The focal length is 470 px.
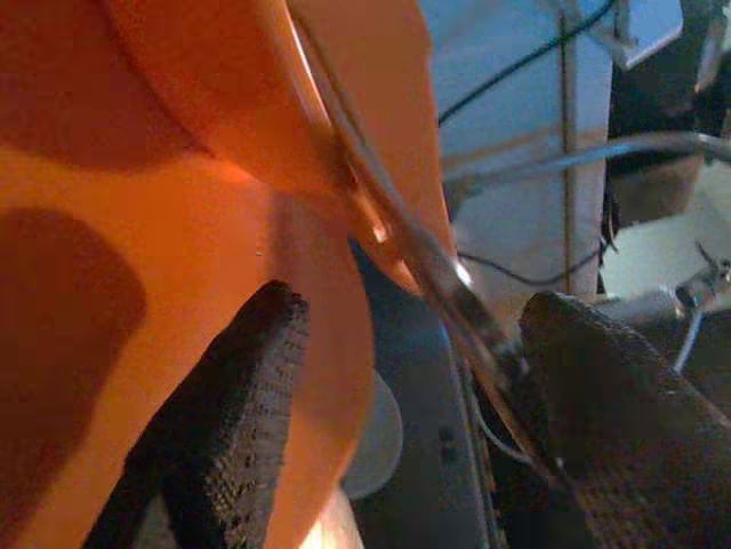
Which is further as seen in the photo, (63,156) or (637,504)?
(63,156)

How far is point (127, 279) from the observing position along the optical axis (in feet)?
0.337

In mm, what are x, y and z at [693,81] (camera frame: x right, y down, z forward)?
(401, -240, 561)

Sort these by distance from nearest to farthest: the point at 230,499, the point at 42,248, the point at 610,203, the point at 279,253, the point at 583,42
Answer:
the point at 230,499 < the point at 42,248 < the point at 279,253 < the point at 583,42 < the point at 610,203

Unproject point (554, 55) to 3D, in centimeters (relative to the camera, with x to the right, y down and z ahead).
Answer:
(18.0, -21.3, 44.0)

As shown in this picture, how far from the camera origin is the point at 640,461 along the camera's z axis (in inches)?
2.45

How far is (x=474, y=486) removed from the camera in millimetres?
575

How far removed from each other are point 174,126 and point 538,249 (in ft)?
2.068

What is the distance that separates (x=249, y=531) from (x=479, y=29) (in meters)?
0.452

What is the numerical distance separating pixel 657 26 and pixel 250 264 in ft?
1.407

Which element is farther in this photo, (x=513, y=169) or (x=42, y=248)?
(x=513, y=169)

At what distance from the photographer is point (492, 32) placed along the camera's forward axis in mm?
418

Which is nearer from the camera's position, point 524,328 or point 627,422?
point 627,422

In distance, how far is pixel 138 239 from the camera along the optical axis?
108mm

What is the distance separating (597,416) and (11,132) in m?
0.117

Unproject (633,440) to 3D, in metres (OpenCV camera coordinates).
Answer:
(0.037, 0.023, 0.064)

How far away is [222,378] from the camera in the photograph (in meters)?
0.068

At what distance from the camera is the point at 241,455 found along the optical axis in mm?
64

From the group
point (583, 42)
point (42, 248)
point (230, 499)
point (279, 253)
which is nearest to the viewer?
point (230, 499)

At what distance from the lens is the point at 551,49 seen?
1.191ft

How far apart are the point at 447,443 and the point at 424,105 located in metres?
0.482

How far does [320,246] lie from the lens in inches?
7.38

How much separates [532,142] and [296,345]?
1.657 feet
